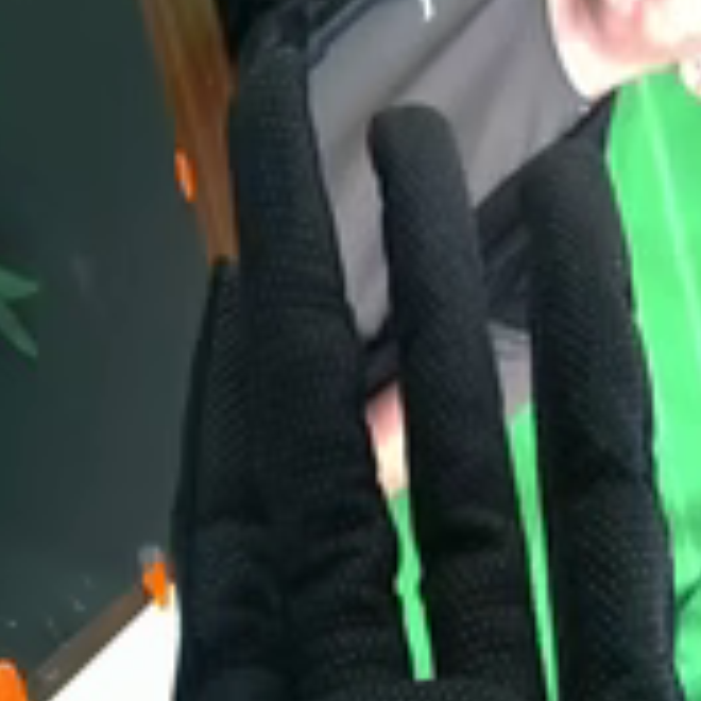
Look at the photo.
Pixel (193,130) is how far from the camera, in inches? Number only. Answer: 17.4
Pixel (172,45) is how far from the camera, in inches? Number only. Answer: 17.4
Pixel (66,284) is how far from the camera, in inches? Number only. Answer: 10.9
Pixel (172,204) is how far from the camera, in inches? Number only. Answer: 15.1
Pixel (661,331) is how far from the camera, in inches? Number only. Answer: 53.7
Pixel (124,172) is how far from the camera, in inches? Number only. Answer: 13.5
